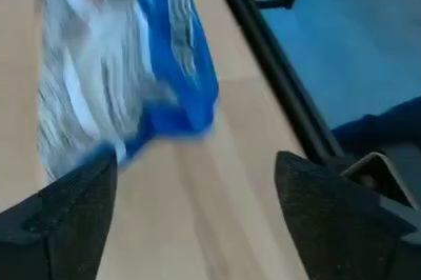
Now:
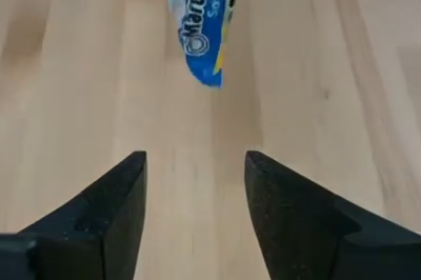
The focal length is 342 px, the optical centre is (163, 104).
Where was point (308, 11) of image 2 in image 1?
hidden
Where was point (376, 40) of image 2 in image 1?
hidden
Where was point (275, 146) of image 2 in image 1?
hidden
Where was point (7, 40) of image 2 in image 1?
out of view
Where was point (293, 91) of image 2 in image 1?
hidden
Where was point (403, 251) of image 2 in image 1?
on the gripper
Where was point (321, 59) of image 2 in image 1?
hidden
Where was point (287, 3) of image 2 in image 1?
hidden
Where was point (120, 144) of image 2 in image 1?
out of view
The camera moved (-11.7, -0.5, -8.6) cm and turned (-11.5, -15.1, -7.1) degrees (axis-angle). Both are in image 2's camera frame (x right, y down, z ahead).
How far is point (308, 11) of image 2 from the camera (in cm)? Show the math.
Match in image 1: hidden, so can't triangulate
Estimated depth ≈ 37.5 cm
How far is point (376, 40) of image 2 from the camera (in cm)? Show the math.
Match in image 1: hidden, so can't triangulate
Estimated depth ≈ 35.3 cm
